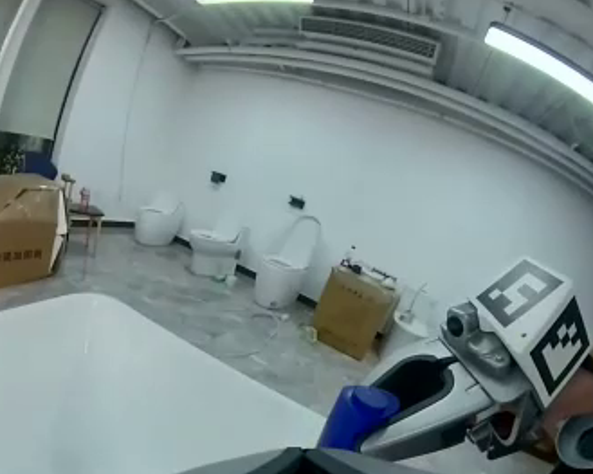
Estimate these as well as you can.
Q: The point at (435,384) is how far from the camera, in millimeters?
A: 201 millimeters or so.
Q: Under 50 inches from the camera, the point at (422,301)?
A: No.
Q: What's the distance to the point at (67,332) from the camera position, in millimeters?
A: The depth is 522 millimeters.
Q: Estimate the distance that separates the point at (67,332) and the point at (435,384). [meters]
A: My estimate is 0.765 meters.
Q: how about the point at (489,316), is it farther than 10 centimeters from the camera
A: Yes.
